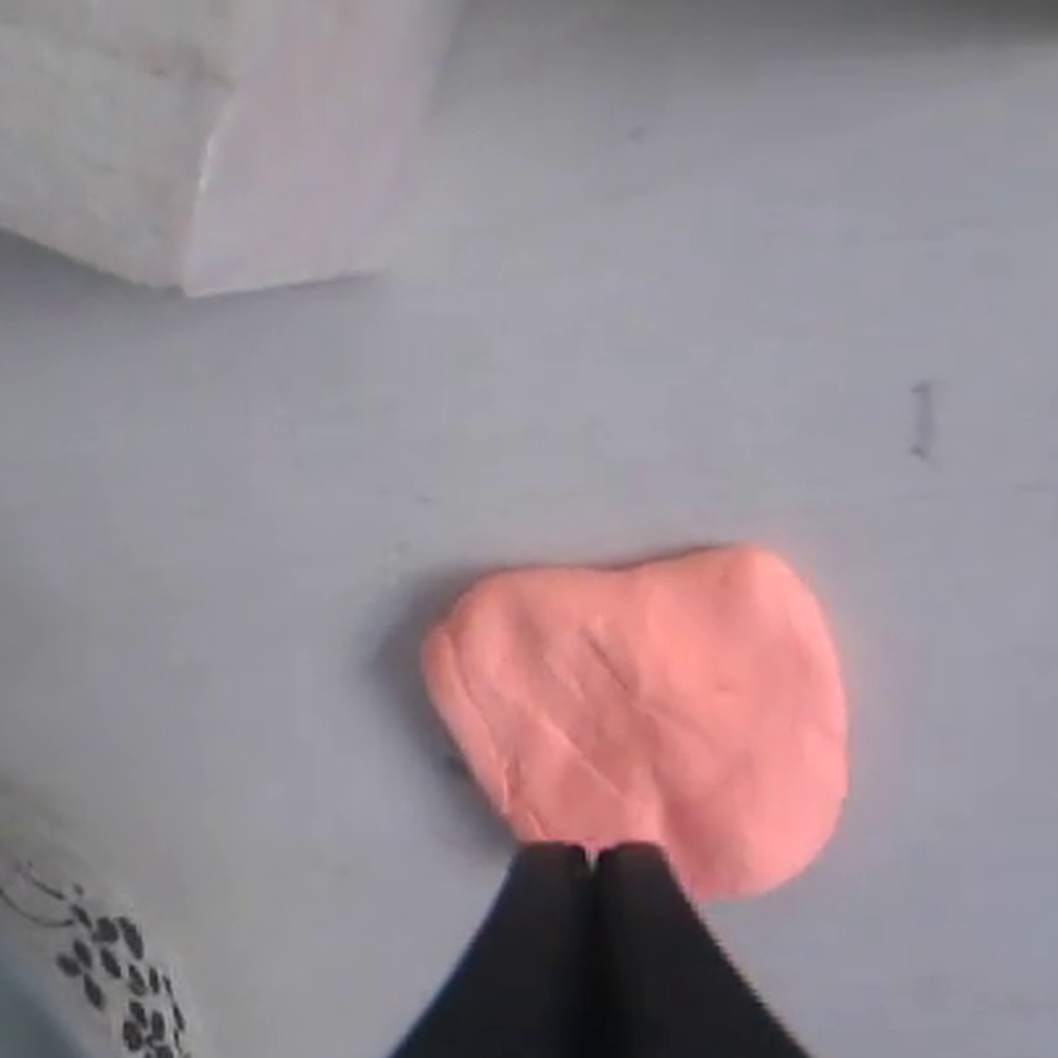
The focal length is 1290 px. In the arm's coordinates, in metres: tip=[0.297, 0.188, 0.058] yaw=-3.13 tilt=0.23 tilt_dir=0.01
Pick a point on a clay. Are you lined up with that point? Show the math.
Clay: pixel (644, 704)
Spot straight below the gripper: (700, 644)
Offset right in the picture ≈ -0.008 m
Offset up in the picture ≈ -0.010 m
Picture right, in the arm's axes = (cos(yaw), sin(yaw)) = (cos(-3.13), sin(-3.13)) = (-1.000, -0.012)
Picture up, in the arm's axes = (-sin(yaw), cos(yaw)) = (0.012, -1.000)
Move = offset right · picture right + offset up · picture up = -0.008 · (-1.000, -0.012) + (-0.010) · (0.012, -1.000) = (0.008, 0.010) m
Target = tip + move = (0.297, 0.188) + (0.008, 0.010) = (0.305, 0.198) m
Length of the move = √(0.008² + 0.010²) = 0.013 m
Lined up (within 0.02 m)? 0.013 < 0.02, so yes
